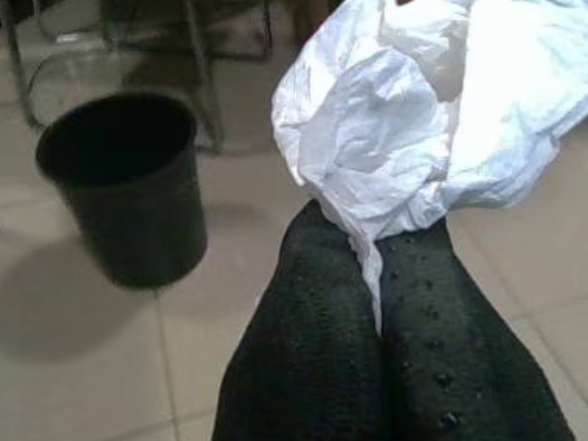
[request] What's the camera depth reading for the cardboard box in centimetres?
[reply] I can't see the cardboard box here.
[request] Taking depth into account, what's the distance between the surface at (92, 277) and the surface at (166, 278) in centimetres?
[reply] 14.0 centimeters
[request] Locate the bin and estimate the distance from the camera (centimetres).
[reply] (123, 185), 87.9 centimeters
